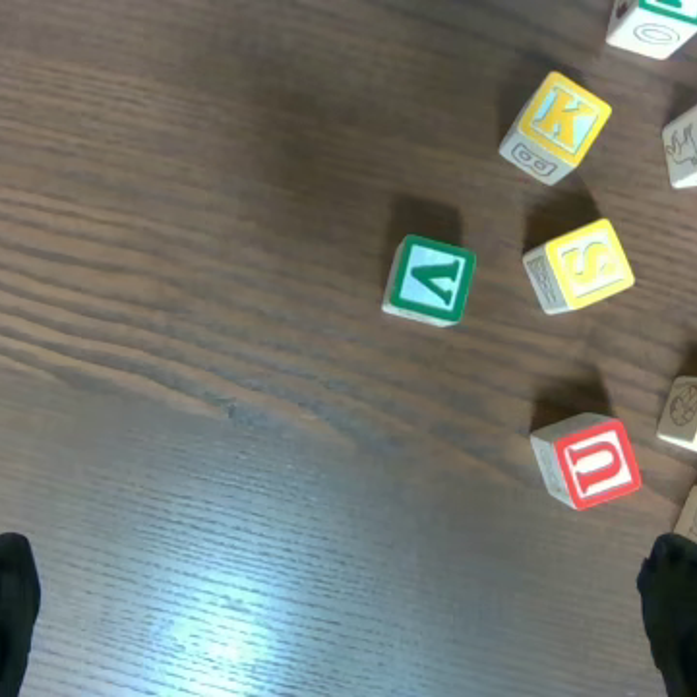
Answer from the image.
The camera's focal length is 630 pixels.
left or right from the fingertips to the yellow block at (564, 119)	right
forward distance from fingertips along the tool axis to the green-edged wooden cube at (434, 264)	175 millimetres
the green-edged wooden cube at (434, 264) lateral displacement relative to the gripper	41 millimetres to the right
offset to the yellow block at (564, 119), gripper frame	96 millimetres to the right, 44 millimetres up, 205 millimetres forward
